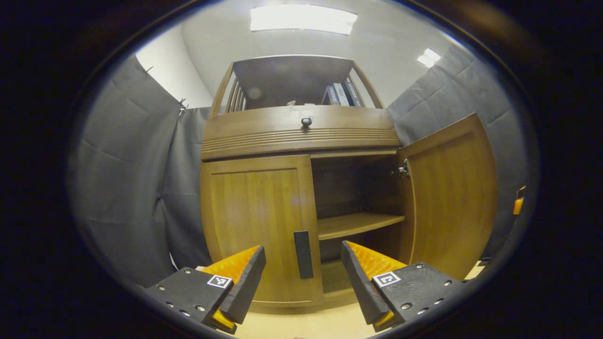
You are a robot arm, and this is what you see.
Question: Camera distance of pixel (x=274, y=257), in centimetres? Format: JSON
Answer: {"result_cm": 32.2}

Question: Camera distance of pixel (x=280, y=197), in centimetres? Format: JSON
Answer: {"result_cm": 34.9}

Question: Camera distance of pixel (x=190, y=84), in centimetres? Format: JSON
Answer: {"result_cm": 120.8}

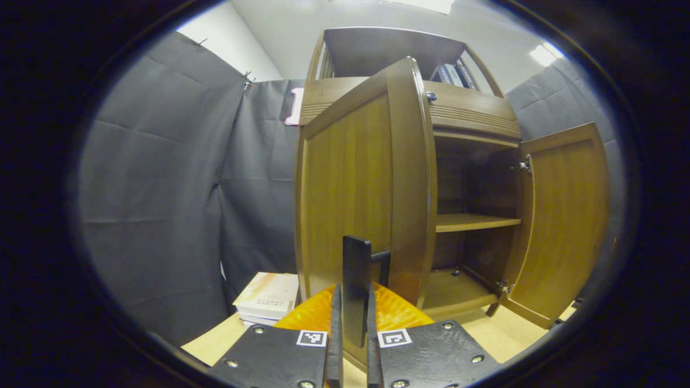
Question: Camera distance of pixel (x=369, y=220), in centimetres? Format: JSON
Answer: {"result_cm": 18.1}

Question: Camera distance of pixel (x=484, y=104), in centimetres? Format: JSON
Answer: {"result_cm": 25.2}

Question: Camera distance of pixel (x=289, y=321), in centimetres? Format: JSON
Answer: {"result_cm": 7.6}

